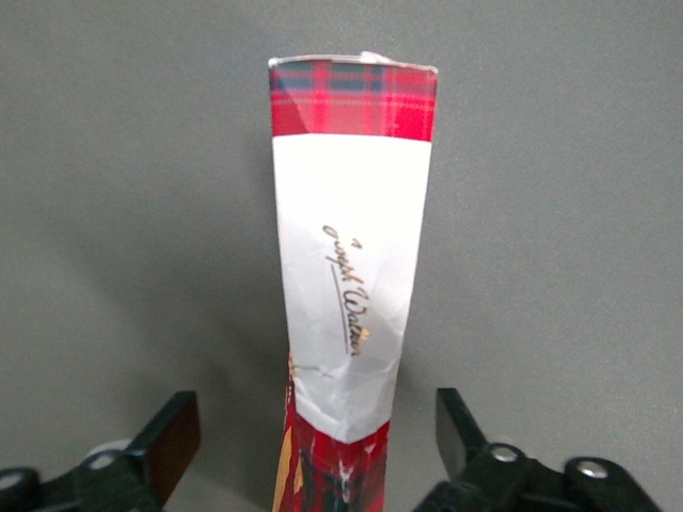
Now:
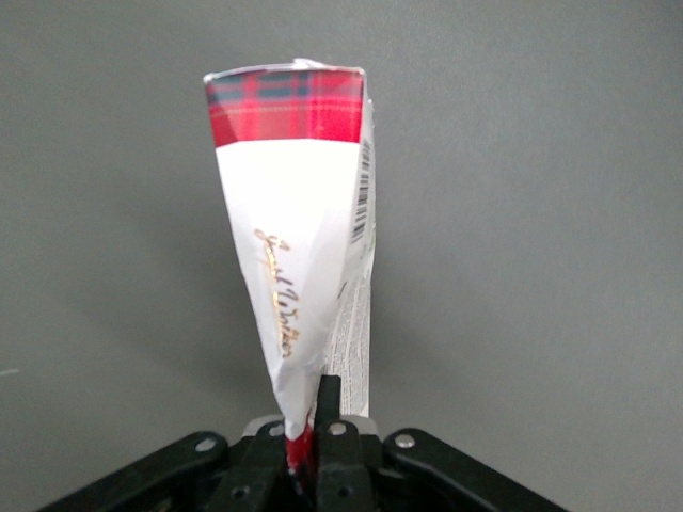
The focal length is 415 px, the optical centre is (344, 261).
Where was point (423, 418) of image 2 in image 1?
hidden
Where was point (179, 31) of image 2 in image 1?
out of view
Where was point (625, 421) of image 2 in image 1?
out of view
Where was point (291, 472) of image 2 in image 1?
on the gripper
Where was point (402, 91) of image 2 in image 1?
[468, 70]
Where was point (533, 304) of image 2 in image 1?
[600, 359]
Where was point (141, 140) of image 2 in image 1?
[107, 94]
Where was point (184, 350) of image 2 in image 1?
[135, 388]
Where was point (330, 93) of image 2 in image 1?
moved
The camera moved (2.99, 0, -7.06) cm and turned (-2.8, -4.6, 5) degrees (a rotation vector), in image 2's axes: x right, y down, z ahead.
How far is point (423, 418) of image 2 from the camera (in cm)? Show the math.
Match in image 1: hidden, so can't triangulate
Estimated depth ≈ 30.2 cm
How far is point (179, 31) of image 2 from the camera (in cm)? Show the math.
Match in image 1: out of view, so can't triangulate
Estimated depth ≈ 25.6 cm
